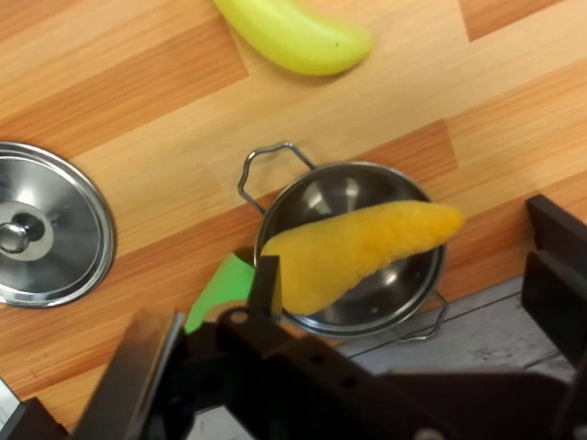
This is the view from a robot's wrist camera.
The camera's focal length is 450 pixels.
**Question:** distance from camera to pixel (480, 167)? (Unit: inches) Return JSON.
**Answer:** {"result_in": 9.7}

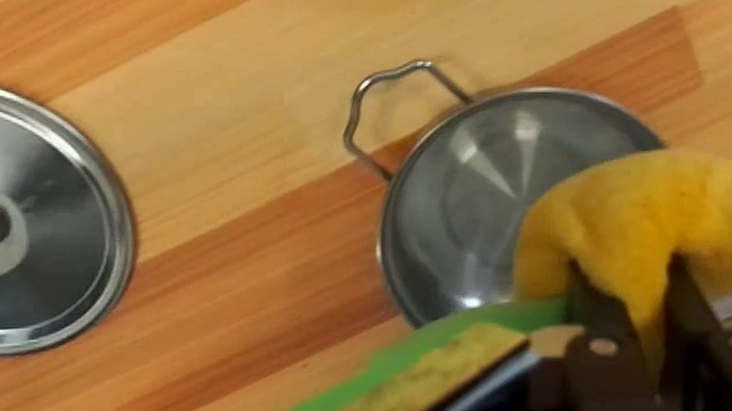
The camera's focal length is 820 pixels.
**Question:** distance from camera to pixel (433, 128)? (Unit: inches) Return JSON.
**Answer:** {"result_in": 9.8}

